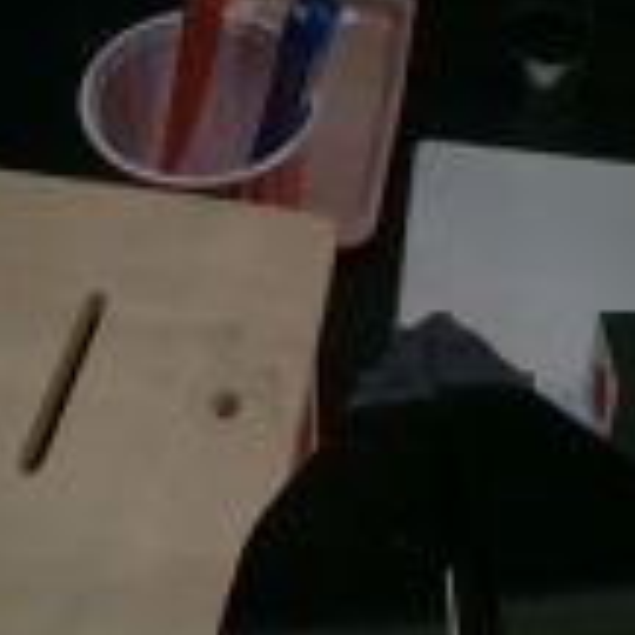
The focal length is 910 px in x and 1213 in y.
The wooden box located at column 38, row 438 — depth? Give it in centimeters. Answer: The depth is 28.4 centimeters.
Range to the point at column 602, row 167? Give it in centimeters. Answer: About 53.3 centimeters from the camera.
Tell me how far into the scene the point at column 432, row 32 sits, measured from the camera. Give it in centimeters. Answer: It's about 63.5 centimeters away.
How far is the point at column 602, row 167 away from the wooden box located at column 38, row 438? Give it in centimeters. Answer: Close to 37.0 centimeters.
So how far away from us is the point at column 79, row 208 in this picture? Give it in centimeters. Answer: Its depth is about 33.6 centimeters.
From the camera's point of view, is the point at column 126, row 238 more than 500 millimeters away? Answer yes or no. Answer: no
